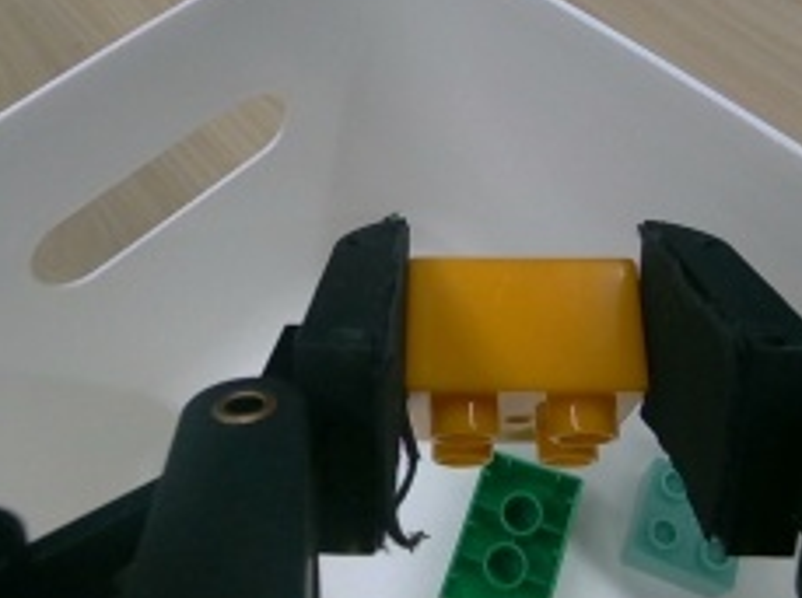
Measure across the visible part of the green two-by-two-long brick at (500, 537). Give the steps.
Physical size: about 3.2 cm
Edge pixels: (462, 524), (561, 559)
Apparent size = sqrt((561 - 462)^2 + (559 - 524)^2) = 105 px
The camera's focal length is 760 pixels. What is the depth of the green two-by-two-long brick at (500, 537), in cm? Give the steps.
Depth = focal length * physical size / apparent size = 760 * 3.2 / 105 = 23.2 cm
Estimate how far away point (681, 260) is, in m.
0.088
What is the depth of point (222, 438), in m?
0.064
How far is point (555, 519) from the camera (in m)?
0.238
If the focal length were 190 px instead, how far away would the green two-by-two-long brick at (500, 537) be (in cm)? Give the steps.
Depth = focal length * physical size / apparent size = 190 * 3.2 / 105 = 5.8 cm
